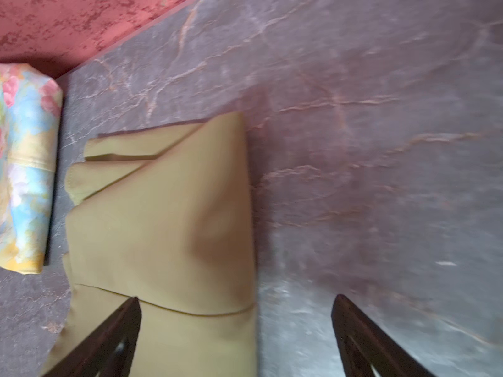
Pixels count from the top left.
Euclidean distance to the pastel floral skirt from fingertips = 12.6 in
